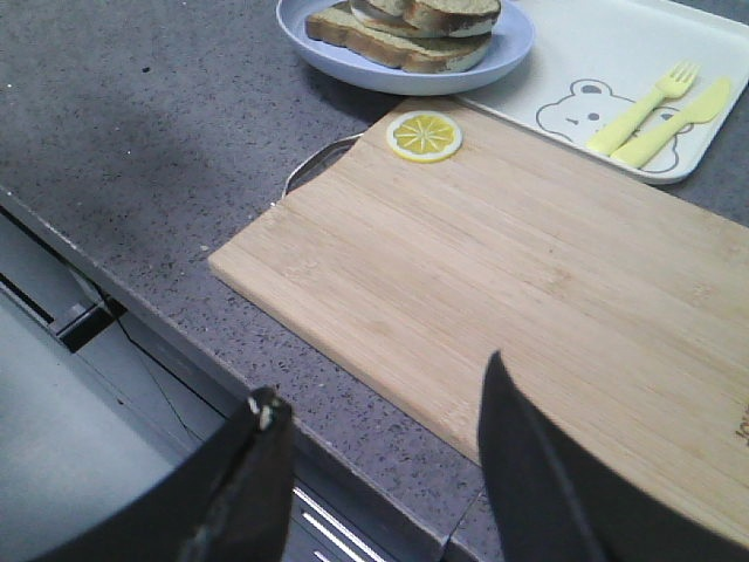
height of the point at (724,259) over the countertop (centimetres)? It's 1.7 centimeters up.
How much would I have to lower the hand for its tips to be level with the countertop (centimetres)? The tips are 18.8 centimeters up.
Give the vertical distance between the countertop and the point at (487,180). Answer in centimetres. It's 1.6 centimeters up.
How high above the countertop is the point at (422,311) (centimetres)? Its height is 1.6 centimeters.
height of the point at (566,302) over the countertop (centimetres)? It's 1.7 centimeters up.
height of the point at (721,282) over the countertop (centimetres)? Its height is 1.7 centimeters.
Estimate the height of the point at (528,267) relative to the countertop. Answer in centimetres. It's 1.6 centimeters up.
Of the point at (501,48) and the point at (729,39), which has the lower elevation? It's the point at (729,39).
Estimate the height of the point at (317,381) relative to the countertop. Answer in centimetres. Its height is 0.0 centimeters.
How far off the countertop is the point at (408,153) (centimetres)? It's 1.9 centimeters up.
